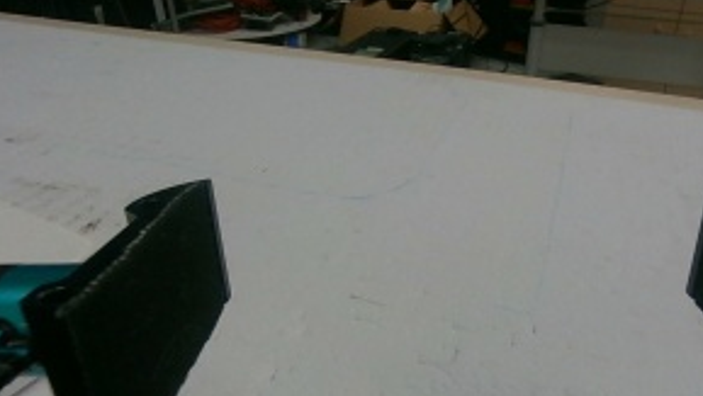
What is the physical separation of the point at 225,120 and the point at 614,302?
25.4 centimetres

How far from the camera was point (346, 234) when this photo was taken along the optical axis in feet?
0.75

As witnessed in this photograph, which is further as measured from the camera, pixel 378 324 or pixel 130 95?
pixel 130 95

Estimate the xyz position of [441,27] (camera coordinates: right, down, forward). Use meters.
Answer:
(0.421, -0.782, 2.454)

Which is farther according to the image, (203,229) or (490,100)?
(490,100)

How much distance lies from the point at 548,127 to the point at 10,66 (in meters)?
0.41

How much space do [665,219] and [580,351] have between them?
0.10 metres

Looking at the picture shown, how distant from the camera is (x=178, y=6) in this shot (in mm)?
2336

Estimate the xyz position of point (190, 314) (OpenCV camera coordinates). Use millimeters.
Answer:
(-25, 19, 86)

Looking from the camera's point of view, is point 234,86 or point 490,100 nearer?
point 490,100

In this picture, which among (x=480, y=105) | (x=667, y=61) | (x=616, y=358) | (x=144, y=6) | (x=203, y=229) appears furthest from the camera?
(x=144, y=6)

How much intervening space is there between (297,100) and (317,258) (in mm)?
185

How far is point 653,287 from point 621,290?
0.042 feet

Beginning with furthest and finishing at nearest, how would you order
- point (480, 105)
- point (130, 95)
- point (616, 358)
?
point (130, 95), point (480, 105), point (616, 358)

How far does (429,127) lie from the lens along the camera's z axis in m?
0.33

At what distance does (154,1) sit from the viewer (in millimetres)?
2175

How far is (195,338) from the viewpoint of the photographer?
88 millimetres

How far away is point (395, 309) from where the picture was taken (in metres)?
0.19

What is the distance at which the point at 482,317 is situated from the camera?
0.18 metres

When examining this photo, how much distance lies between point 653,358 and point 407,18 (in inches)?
93.30

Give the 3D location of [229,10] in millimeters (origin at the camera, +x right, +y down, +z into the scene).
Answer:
(-503, -789, 2366)

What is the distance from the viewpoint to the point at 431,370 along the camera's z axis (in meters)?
0.16

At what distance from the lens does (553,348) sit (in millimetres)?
166
